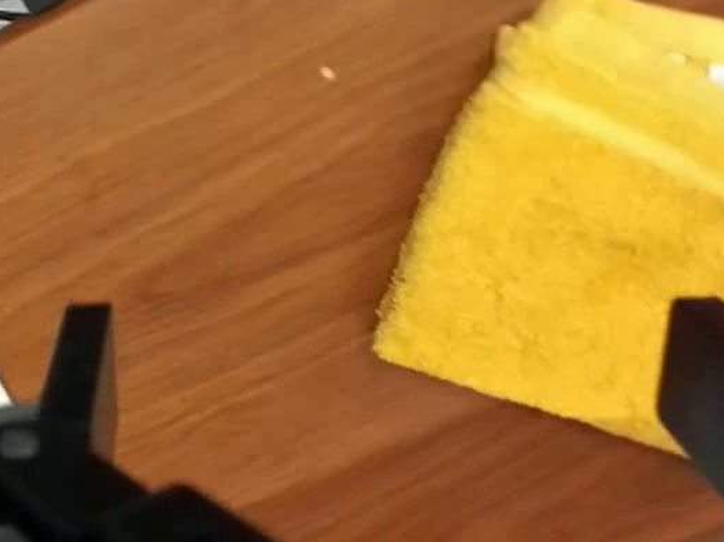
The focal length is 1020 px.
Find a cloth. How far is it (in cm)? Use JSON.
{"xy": [634, 191], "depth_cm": 40.9}
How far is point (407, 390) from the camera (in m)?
0.468
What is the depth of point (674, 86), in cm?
39.4
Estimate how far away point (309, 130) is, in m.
0.444
